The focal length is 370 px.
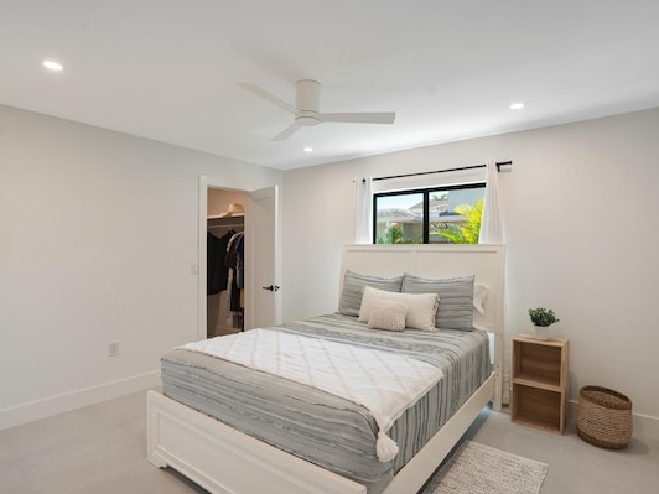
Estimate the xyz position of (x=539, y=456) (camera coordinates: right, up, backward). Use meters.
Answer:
(1.44, -1.43, -2.44)

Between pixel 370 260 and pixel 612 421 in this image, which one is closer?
pixel 612 421

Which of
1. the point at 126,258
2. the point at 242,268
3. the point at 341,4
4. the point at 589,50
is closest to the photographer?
the point at 341,4

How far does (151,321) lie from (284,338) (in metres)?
1.85

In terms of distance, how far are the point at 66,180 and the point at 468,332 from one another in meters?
3.71

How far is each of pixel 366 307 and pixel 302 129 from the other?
176cm

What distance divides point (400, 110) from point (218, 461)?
2.72 metres

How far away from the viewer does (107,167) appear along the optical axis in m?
3.54

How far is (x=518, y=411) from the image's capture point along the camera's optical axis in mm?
3007

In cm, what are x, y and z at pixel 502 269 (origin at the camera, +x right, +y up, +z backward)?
(157, -20, -328)

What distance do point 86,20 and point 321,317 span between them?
110 inches

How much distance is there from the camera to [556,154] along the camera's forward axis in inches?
125

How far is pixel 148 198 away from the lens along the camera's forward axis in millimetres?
3825

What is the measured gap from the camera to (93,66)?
2.34 metres

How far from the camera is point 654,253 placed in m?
2.73

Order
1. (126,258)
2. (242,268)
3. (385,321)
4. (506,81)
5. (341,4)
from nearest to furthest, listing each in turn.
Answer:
(341,4) < (506,81) < (385,321) < (126,258) < (242,268)

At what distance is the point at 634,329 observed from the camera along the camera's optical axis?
278cm

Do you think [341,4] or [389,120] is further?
[389,120]

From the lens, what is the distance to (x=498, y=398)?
3.16m

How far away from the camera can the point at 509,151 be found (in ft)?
11.2

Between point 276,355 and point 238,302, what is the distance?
334 centimetres

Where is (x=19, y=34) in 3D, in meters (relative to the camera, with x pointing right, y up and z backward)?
(-1.63, 1.12, -2.01)

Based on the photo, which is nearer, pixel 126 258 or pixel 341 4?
pixel 341 4
